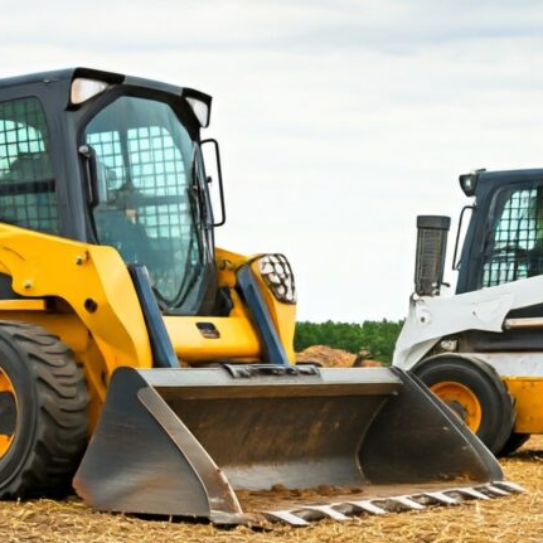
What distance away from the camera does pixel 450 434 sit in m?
10.2

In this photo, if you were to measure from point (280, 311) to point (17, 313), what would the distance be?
1.76m

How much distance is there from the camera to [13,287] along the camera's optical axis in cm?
942

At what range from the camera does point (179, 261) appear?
1009 cm

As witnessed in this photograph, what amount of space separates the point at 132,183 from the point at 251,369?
1587 millimetres

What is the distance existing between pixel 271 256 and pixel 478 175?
5160 mm

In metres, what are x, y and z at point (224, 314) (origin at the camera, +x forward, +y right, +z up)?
(10.27, -0.30, -0.27)

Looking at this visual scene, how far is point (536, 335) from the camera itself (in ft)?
47.2

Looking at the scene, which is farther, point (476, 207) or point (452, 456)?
point (476, 207)

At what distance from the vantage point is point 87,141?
972 cm

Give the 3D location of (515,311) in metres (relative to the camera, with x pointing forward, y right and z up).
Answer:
(14.51, 2.22, -0.37)

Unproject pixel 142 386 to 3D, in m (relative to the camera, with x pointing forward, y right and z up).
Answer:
(8.25, -0.66, -0.59)

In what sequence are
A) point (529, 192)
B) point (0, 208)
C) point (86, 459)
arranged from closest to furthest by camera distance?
point (86, 459), point (0, 208), point (529, 192)

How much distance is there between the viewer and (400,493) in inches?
370

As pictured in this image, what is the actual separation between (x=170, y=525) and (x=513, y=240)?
7459 millimetres

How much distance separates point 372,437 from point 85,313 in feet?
7.55

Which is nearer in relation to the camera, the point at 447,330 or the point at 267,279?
the point at 267,279

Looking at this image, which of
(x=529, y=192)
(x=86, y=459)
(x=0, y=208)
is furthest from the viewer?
(x=529, y=192)

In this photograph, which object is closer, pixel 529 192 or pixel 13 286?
pixel 13 286

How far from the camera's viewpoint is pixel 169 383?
8.40 m

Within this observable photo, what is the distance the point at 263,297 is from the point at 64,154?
1.61 metres

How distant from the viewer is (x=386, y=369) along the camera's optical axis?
33.8ft

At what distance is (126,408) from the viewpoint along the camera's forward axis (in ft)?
27.1
